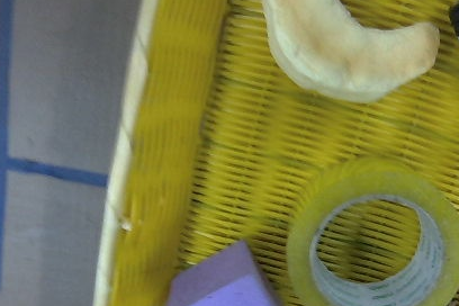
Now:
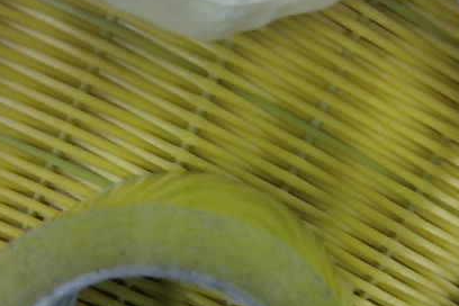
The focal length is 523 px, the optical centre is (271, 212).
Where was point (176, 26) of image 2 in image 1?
[359, 101]
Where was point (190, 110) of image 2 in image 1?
[356, 129]
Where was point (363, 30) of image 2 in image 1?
[430, 79]
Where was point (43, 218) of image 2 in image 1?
[293, 191]
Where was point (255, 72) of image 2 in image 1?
[383, 107]
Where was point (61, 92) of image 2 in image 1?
[297, 132]
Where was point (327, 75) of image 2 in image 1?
[416, 102]
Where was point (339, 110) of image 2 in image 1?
[424, 116]
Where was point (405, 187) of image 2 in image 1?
out of view
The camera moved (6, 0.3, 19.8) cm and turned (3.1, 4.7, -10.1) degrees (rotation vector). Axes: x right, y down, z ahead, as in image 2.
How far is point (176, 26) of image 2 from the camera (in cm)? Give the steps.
Same point in image 1: (359, 101)
Lens distortion: small
Without the rotation = (359, 101) rotated by (-3.1, -4.7, 10.1) degrees = (330, 144)
Disparity in x = 330 - 176 = 154 px
Pixels from centre = 330 - 271 = 59 px
Depth = (focal length * move right - pixels from centre * move ahead) / disparity = (523 * 6 - 59 * 19.8) / 154 = (3138 - 1168.2) / 154 = 1969.8 / 154 = 12.8 cm
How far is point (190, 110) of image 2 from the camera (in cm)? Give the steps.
Same point in image 1: (356, 129)
Lens distortion: small
Without the rotation = (356, 129) rotated by (-3.1, -4.7, 10.1) degrees = (323, 171)
Disparity in x = 323 - 190 = 133 px
Pixels from centre = 323 - 271 = 52 px
Depth = (focal length * move right - pixels from centre * move ahead) / disparity = (523 * 6 - 52 * 19.8) / 133 = (3138 - 1029.6) / 133 = 2108.4 / 133 = 15.9 cm
